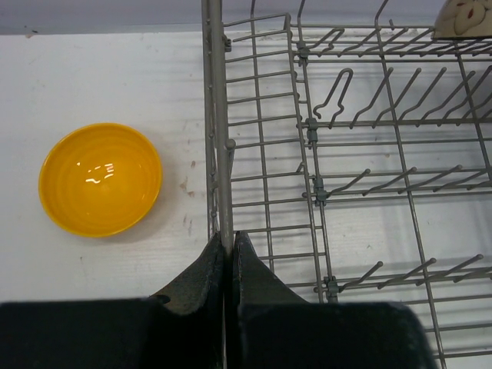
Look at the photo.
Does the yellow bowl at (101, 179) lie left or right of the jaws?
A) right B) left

B) left

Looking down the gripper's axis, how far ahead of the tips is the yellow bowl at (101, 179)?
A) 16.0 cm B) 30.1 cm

A) 16.0 cm

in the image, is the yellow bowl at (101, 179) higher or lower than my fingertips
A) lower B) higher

B) higher

